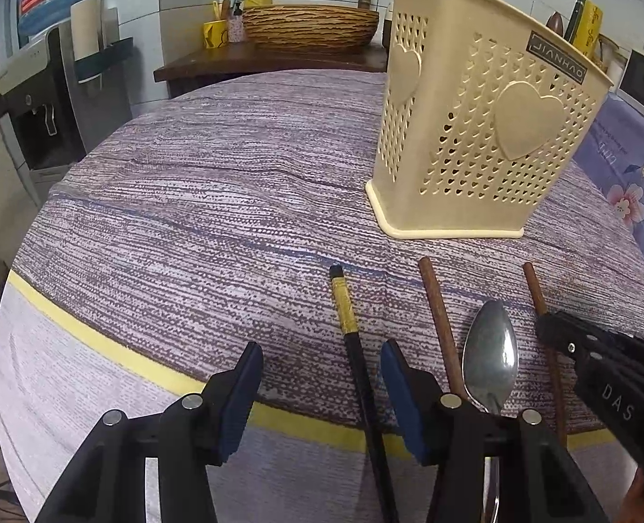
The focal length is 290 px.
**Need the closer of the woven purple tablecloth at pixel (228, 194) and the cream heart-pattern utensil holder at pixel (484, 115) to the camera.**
The cream heart-pattern utensil holder is nearer the lens.

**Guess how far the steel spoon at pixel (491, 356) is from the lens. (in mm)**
That's 116 mm.

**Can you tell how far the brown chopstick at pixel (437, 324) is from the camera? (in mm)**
I'd say 141 mm.

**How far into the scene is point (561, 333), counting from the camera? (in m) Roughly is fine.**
The camera is 0.11 m from point (561, 333).

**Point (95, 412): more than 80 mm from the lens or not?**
Yes.

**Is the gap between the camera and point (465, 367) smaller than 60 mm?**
No.

